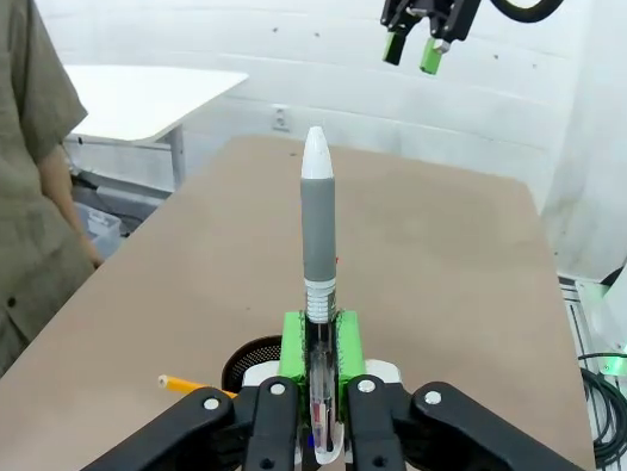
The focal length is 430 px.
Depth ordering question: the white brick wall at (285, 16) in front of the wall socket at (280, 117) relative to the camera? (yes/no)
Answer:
Yes.
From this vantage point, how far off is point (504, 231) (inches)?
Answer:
24.4 inches.
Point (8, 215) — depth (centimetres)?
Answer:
48.8 centimetres.
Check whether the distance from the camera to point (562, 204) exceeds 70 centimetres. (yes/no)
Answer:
Yes.
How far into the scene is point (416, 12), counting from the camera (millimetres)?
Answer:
455 millimetres.
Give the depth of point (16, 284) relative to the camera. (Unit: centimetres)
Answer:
50.4 centimetres.
